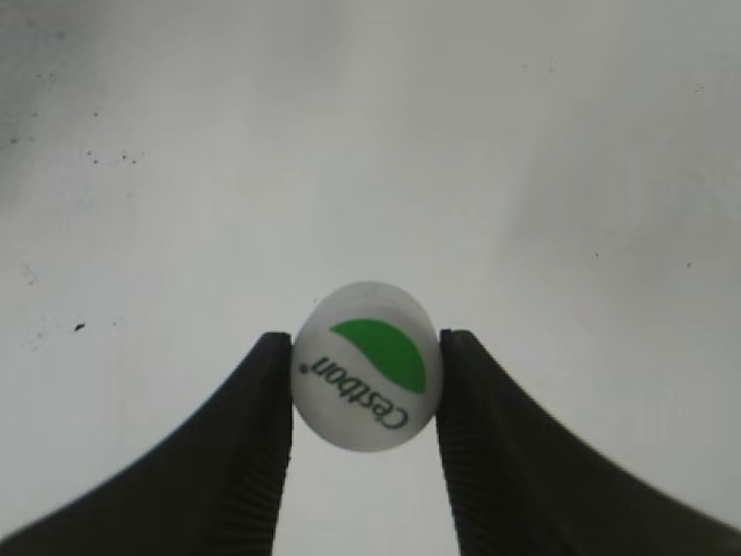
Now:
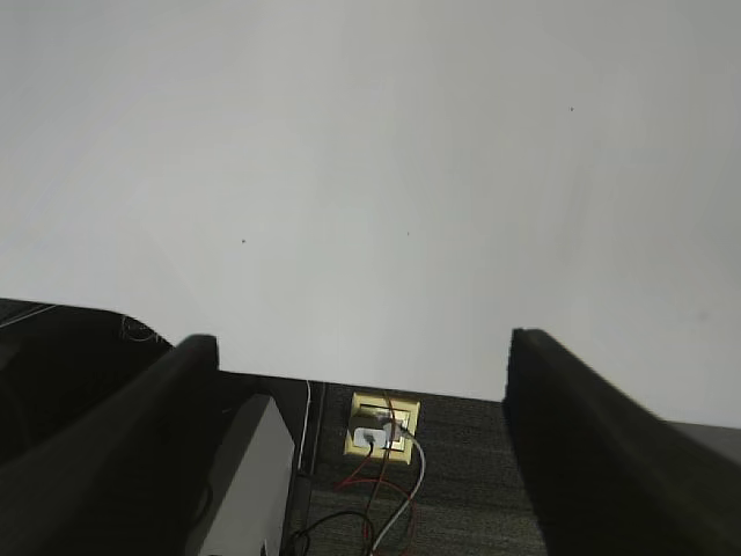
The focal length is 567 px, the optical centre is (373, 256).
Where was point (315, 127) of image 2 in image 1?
out of view
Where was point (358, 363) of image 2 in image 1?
out of view
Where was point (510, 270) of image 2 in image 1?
out of view
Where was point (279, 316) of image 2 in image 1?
out of view
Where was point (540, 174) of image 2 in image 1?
out of view
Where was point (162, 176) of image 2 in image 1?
out of view
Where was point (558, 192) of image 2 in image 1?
out of view
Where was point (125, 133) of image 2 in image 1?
out of view
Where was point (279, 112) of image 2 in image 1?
out of view
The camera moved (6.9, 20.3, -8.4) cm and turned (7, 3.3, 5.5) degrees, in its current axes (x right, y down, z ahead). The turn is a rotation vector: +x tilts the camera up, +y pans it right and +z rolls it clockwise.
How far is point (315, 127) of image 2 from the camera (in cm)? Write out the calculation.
Same point in image 1: out of view, so can't triangulate
Depth ≈ 27.1 cm
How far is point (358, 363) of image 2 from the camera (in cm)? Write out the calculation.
Same point in image 1: out of view, so can't triangulate
Depth ≈ 28.0 cm
